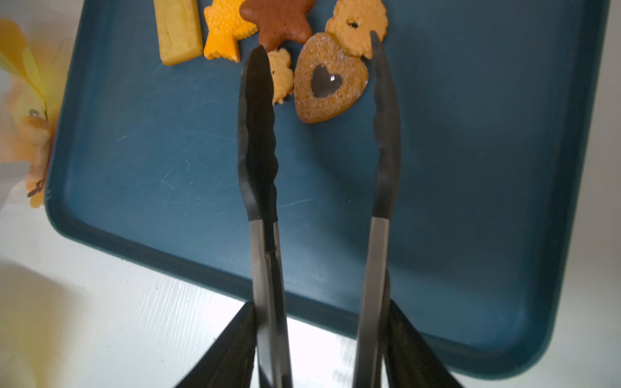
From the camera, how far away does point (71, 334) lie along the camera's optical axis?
19.0 cm

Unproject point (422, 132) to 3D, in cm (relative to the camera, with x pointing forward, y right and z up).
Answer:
(14.4, 7.1, 3.6)

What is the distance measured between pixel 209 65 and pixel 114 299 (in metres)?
0.20

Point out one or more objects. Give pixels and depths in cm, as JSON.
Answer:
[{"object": "heart cookie", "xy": [331, 80], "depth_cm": 14.3}]

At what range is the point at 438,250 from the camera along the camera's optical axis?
0.14 meters

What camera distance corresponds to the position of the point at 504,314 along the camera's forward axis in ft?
0.43

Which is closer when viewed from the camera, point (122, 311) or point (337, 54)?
point (337, 54)

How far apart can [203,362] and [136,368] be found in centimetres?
18.3

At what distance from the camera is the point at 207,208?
0.17 meters

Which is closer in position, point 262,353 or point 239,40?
point 262,353

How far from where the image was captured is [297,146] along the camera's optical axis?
158 mm

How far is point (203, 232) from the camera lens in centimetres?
16.8

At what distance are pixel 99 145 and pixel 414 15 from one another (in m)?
0.27

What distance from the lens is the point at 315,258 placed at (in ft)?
0.50

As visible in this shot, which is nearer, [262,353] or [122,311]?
[262,353]

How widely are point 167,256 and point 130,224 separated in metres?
0.04

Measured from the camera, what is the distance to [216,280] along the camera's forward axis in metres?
0.16

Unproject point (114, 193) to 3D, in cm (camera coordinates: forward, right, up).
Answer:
(18.5, -17.1, -0.2)
